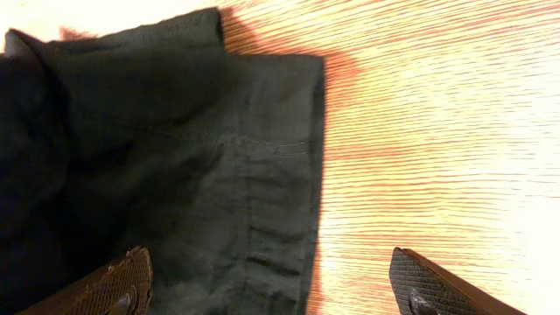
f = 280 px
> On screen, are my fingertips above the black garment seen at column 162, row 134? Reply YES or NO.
NO
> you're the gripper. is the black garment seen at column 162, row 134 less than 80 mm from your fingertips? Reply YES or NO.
NO
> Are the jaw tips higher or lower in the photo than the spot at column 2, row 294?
higher
